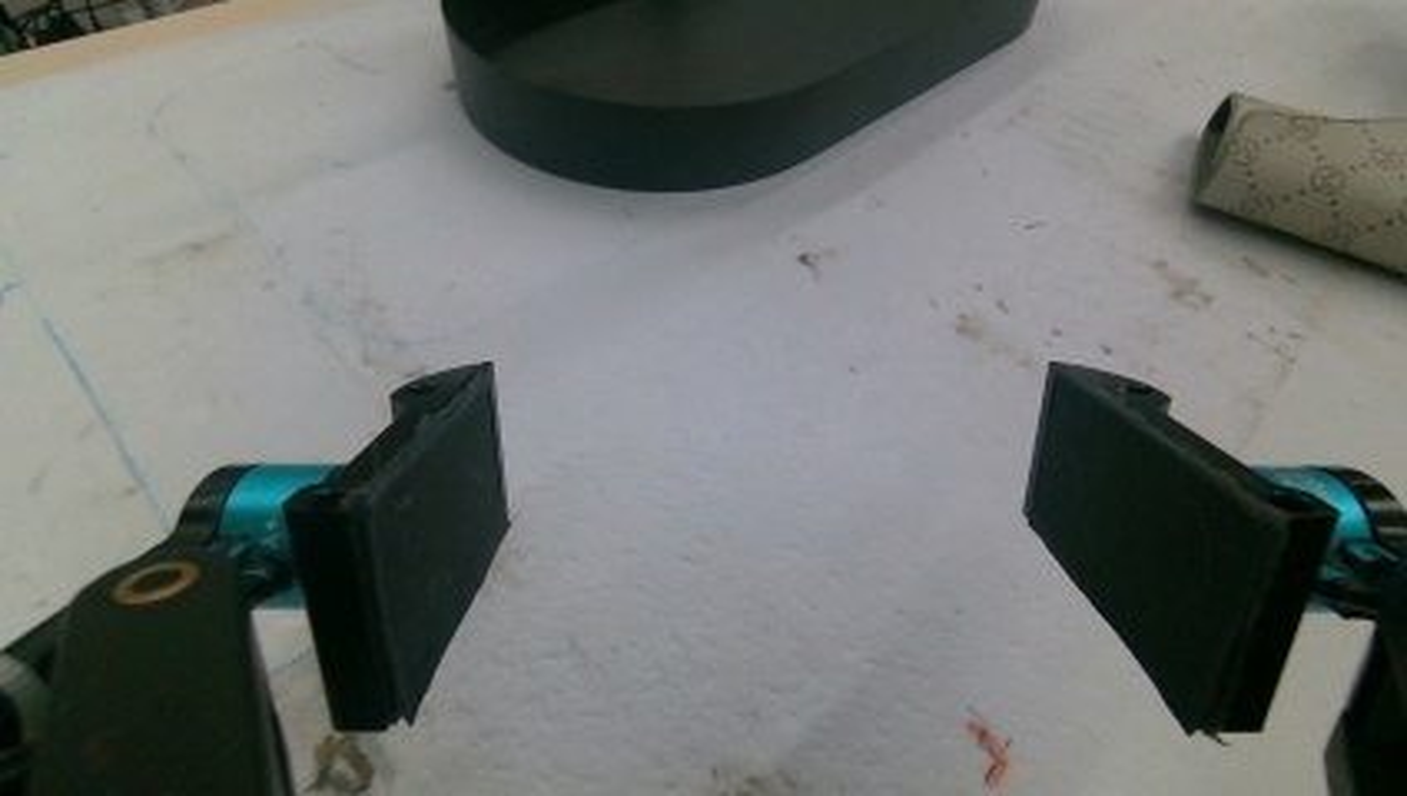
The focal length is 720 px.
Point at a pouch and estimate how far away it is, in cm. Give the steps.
Pixel: (1312, 164)
Endpoints: (1297, 235), (1314, 114)
Apparent size = √((1314 − 1297)² + (235 − 114)²) = 122 px
Real size ≈ 3.9 cm
Distance from the camera = focal length × real size / apparent size = 720 × 3.9 / 122 = 23.0 cm
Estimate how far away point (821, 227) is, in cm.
23.0
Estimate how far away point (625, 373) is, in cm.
18.7
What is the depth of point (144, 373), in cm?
17.7
